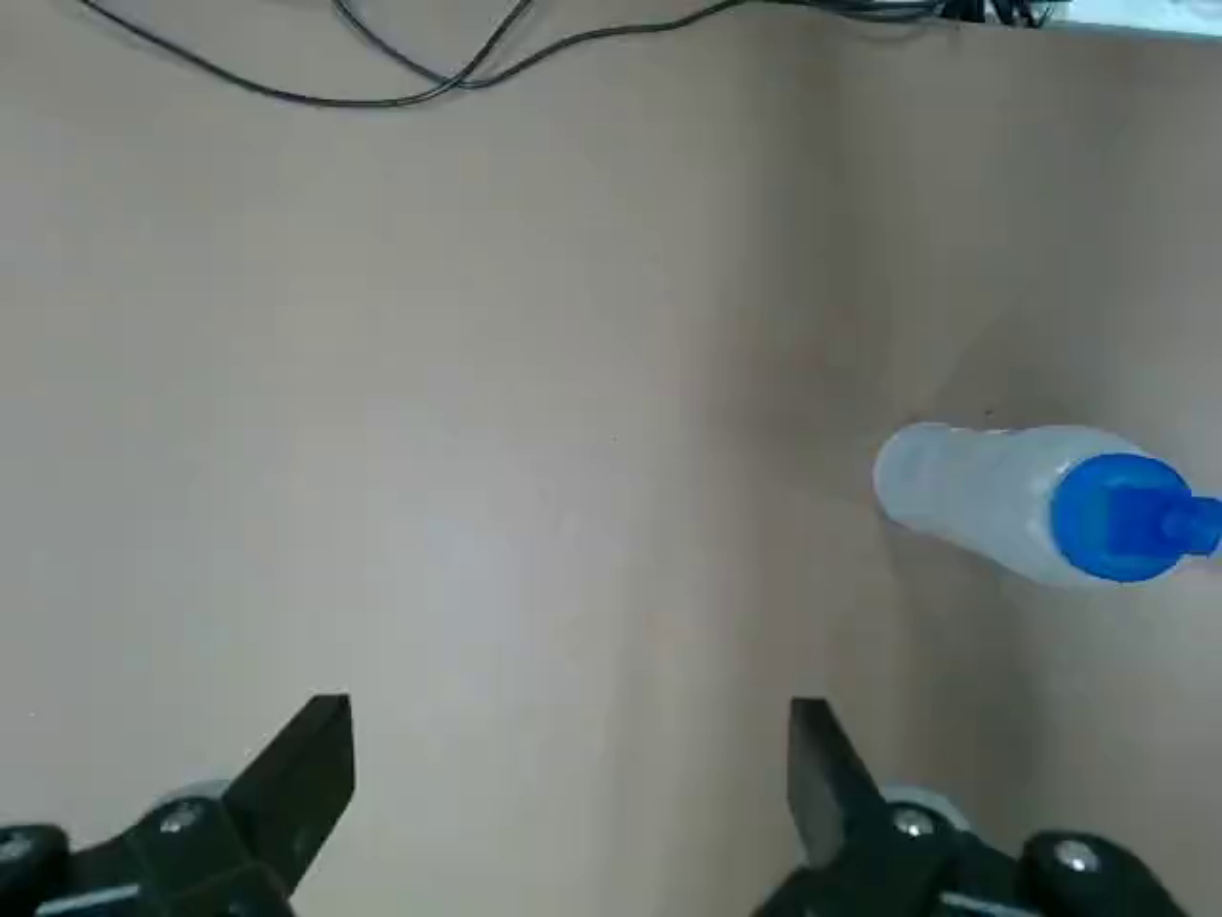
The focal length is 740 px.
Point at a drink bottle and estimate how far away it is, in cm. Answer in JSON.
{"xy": [1020, 505], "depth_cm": 38.6}
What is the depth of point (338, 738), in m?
0.134
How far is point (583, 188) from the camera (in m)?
0.583
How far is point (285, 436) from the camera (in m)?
0.596
